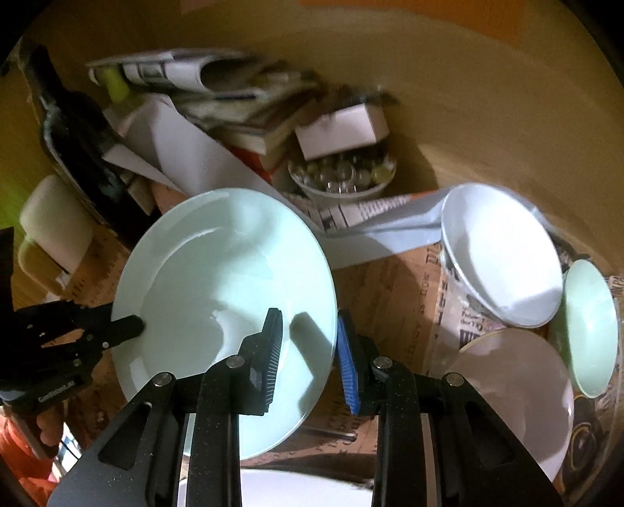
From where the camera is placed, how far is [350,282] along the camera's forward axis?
197 mm

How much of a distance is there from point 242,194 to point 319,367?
0.12 m

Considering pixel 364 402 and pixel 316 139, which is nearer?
pixel 364 402

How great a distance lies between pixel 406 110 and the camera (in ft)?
0.63

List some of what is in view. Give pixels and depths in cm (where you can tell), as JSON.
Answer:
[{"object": "pale plate", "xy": [518, 393]}, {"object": "white bowl", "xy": [503, 258], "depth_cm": 17.9}, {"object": "small green bowl", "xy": [589, 327]}]

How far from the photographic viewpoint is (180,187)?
189 mm

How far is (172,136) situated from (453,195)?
25.0 cm

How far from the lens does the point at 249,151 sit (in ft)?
0.65

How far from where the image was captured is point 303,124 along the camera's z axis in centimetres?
19.0

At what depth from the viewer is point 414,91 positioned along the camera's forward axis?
17.2 centimetres

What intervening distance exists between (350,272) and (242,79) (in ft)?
0.66

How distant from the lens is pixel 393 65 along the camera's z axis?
16.0 centimetres

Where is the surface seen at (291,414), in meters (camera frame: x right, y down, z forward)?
(-0.006, 0.074, 0.098)

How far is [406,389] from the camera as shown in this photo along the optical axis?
6.1 cm

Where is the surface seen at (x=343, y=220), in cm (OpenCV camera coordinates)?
(3.4, -3.4, 20.9)

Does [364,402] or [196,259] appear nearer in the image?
[364,402]

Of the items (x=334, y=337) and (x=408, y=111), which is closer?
(x=334, y=337)
